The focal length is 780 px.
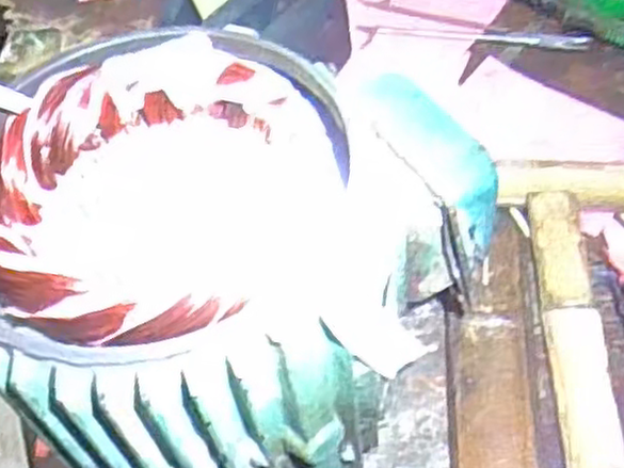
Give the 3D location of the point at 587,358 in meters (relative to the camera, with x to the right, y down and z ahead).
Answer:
(0.167, 0.076, 0.470)

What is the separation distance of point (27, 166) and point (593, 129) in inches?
17.20

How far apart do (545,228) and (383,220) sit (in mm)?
188

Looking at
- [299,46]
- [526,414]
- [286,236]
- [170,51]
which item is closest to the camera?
[170,51]

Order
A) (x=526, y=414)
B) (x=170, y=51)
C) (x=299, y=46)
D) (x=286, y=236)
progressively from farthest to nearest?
(x=299, y=46) → (x=526, y=414) → (x=286, y=236) → (x=170, y=51)

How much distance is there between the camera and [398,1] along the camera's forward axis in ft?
2.340

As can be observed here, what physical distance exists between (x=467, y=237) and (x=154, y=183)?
15.4 centimetres

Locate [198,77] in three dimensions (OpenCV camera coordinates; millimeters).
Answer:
(-50, -70, 348)

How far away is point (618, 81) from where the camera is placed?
24.56 inches

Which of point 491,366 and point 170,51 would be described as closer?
point 170,51

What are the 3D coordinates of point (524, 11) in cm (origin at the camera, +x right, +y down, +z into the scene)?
(18.8, -19.7, 68.2)

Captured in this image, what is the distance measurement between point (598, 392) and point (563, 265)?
88mm

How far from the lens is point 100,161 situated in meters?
0.356

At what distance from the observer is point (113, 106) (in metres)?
0.343

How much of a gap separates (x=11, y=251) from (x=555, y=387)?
0.327 m

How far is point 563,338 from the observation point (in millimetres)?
480

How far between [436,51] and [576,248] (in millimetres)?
240

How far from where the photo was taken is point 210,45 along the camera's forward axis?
1.130 ft

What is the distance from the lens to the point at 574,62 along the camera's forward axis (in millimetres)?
635

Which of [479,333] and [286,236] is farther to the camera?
[479,333]

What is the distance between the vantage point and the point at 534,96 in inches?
24.43

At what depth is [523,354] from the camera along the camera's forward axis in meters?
0.484
